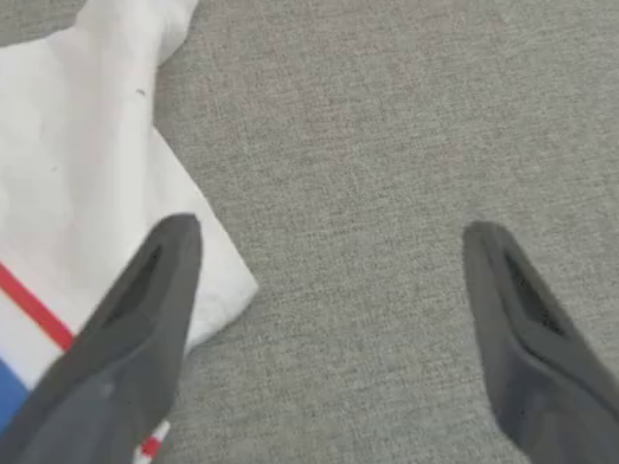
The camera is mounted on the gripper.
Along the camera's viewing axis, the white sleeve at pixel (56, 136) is 207 millimetres out.
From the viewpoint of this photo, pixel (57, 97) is 214 millimetres away.
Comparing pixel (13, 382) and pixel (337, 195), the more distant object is pixel (337, 195).
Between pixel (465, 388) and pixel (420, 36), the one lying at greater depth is pixel (420, 36).
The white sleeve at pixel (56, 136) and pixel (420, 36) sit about 123 millimetres from each other.
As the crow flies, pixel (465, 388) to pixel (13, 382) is 113 millimetres.
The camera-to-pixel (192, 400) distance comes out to 178 millimetres.
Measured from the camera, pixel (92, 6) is 227 millimetres away.
